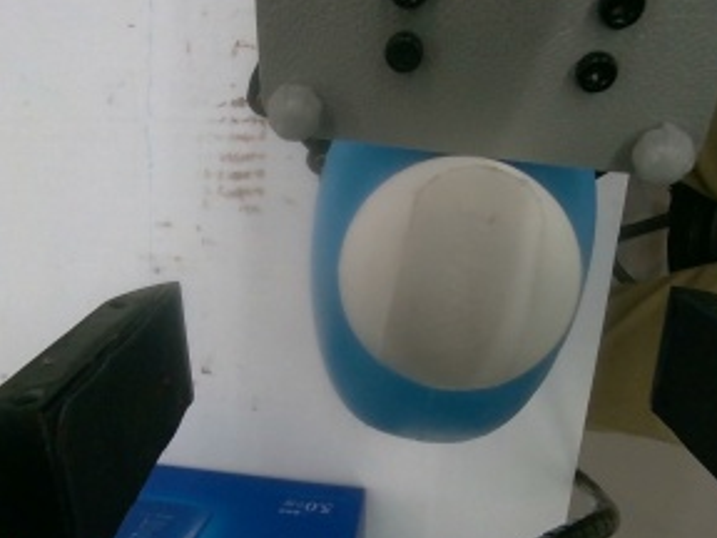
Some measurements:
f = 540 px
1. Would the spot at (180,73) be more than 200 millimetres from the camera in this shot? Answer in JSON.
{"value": true}
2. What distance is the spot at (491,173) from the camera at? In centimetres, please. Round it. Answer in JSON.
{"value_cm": 8}
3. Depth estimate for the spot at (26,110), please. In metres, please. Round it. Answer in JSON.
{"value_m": 0.36}
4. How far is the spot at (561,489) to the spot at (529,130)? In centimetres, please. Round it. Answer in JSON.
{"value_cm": 36}
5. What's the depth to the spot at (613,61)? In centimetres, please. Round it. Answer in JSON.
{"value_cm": 6}
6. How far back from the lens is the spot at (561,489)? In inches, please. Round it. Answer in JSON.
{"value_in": 14}
